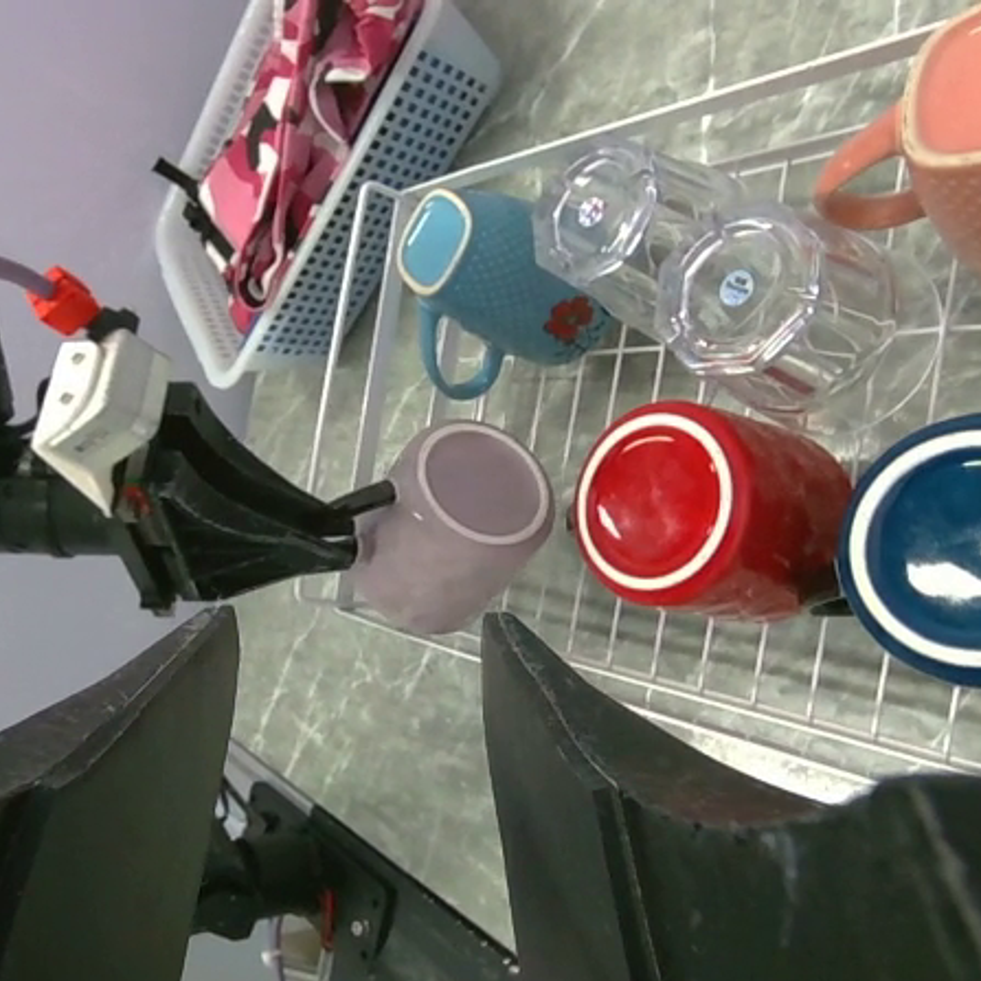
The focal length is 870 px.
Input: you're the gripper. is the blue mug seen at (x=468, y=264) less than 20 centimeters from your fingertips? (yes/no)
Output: No.
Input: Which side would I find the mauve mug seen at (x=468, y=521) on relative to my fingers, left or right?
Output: right
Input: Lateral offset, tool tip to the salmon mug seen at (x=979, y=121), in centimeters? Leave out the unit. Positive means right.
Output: 17.4
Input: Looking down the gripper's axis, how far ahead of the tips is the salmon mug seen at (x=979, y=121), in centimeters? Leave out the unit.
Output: 16.5
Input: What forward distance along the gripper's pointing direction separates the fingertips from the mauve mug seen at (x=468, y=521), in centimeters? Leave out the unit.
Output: 17.5
